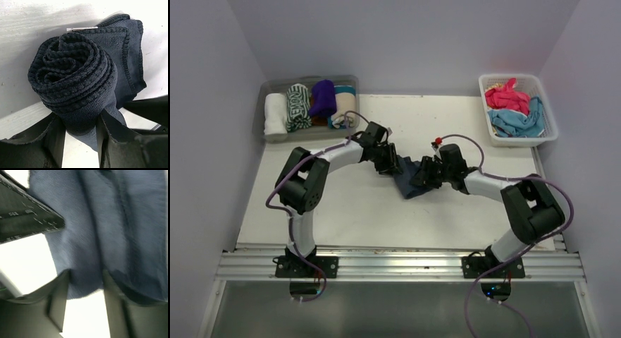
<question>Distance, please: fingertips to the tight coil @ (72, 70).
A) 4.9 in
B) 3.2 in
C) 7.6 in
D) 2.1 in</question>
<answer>D) 2.1 in</answer>
